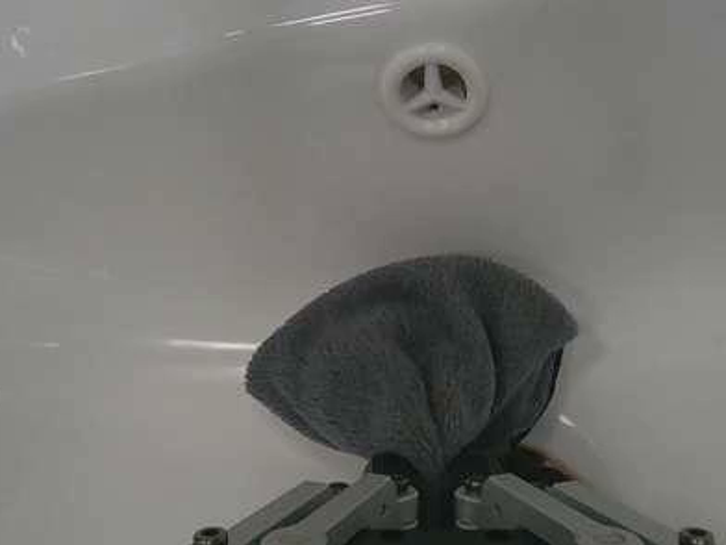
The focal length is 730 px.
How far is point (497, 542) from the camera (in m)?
0.133
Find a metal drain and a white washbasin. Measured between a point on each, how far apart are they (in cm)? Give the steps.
Metal drain: pixel (430, 86), depth ≈ 19.7 cm
White washbasin: pixel (113, 145), depth ≈ 22.3 cm
Gap across the image ≈ 9.7 cm
Depth gap = 22.3 − 19.7 = 2.6 cm
Distance = √(gap across the image² + depth gap²) = √(9.7² + 2.6²) = 10.0 cm
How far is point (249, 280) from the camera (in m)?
0.253
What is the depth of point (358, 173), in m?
0.221
